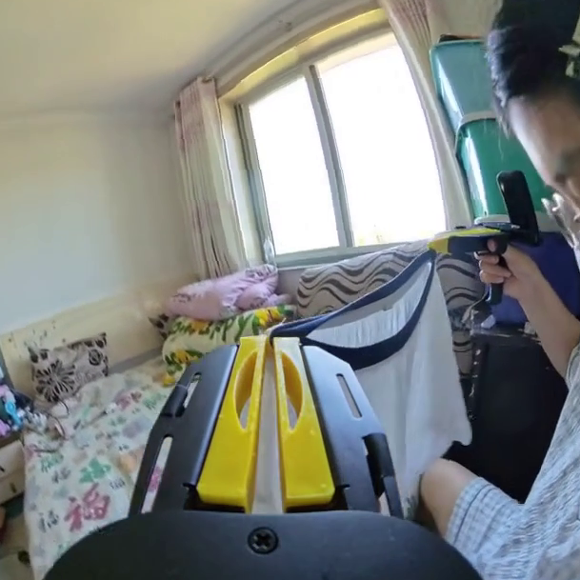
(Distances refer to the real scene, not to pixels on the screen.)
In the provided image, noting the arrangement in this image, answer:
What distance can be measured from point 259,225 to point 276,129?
875mm

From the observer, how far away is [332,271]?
1646 mm

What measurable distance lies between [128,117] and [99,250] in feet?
4.84

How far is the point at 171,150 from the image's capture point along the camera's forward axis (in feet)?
8.47

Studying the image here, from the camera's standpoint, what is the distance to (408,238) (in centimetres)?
174.8

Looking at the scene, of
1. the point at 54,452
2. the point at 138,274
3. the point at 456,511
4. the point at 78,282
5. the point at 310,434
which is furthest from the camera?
the point at 138,274

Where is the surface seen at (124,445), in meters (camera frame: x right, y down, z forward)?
(-0.822, 0.746, 1.012)

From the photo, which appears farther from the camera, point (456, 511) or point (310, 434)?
point (456, 511)

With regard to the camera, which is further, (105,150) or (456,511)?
(105,150)

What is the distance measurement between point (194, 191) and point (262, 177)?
646 mm

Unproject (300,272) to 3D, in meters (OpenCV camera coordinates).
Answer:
(0.078, -0.128, 1.990)

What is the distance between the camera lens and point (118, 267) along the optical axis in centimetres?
217.8

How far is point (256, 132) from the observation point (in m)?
2.25

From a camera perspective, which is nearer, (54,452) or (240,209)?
(54,452)

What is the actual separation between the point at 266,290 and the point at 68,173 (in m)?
2.13

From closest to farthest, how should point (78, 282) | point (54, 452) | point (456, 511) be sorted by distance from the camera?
point (456, 511) → point (54, 452) → point (78, 282)

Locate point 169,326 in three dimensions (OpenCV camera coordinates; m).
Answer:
(-1.066, 0.298, 2.194)

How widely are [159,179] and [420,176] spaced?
238.9cm

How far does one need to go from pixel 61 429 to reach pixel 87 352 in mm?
707

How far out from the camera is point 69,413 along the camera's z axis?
1234 millimetres

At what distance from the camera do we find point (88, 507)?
0.61 metres

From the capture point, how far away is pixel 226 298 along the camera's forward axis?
5.647 ft

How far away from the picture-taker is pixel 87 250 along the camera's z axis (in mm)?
1966
